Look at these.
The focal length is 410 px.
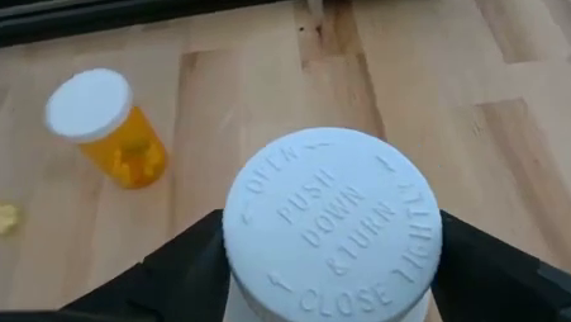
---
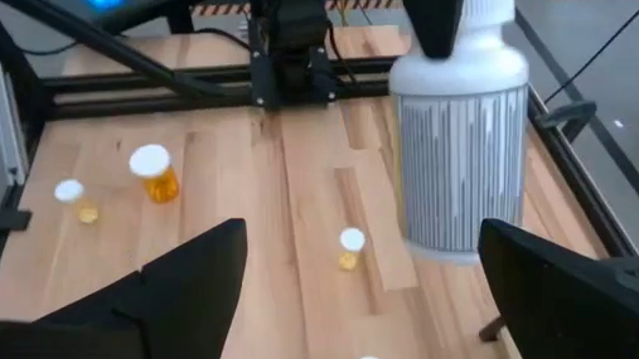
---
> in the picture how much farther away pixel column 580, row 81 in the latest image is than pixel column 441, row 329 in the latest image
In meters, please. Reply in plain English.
Behind pixel column 441, row 329 in the latest image, at a greater camera distance, sits pixel column 580, row 81 in the latest image, by 1.52 metres.
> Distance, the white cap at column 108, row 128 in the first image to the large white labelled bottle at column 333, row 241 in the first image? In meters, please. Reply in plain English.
distance from the white cap at column 108, row 128 in the first image to the large white labelled bottle at column 333, row 241 in the first image is roughly 0.16 metres
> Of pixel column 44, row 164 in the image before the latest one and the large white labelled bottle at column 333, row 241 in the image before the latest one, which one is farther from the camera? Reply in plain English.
Between the large white labelled bottle at column 333, row 241 in the image before the latest one and pixel column 44, row 164 in the image before the latest one, the more distant from the lens is pixel column 44, row 164 in the image before the latest one.
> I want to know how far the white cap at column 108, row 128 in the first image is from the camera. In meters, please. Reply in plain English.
The white cap at column 108, row 128 in the first image has a depth from the camera of 0.21 metres.
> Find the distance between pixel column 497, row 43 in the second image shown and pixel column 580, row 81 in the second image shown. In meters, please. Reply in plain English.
Measured point to point, pixel column 497, row 43 in the second image shown and pixel column 580, row 81 in the second image shown are 2.21 metres apart.
